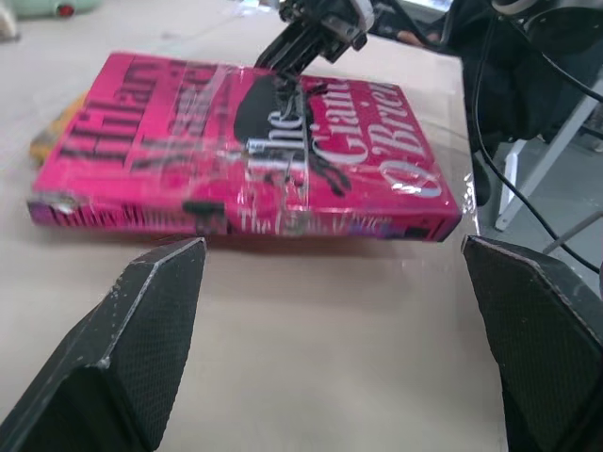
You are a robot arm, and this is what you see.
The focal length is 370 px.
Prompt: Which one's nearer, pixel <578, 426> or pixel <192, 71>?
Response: pixel <578, 426>

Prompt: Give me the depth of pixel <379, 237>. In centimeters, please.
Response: 21.6 centimeters

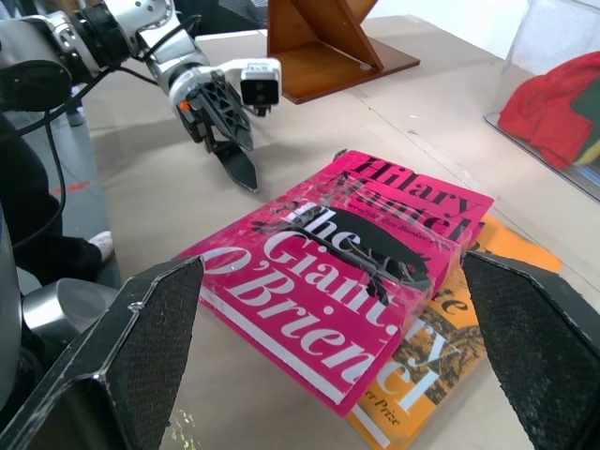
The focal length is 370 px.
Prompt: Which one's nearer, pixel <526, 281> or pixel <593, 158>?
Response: pixel <526, 281>

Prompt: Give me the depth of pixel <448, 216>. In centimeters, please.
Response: 31.8 centimeters

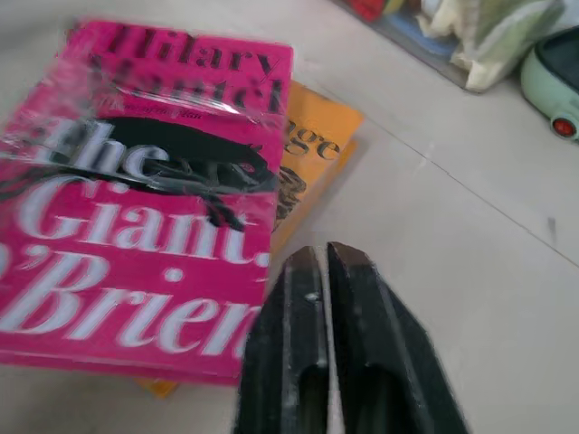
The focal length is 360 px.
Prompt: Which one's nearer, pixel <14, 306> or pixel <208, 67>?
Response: pixel <14, 306>

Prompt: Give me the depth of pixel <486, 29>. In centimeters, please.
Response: 32.7 centimeters

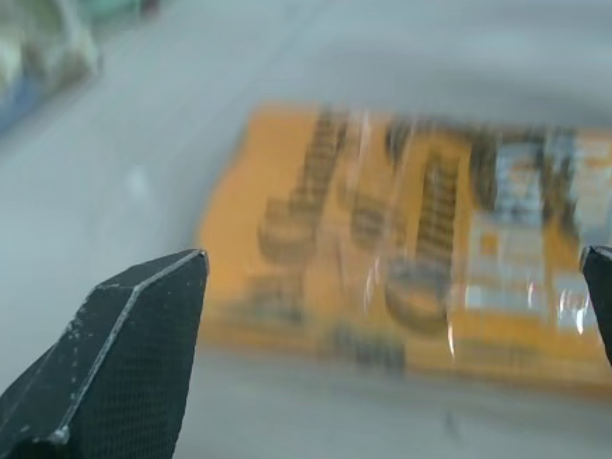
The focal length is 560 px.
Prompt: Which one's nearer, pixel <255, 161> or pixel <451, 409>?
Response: pixel <451, 409>

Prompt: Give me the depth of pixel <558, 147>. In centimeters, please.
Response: 29.2 centimeters

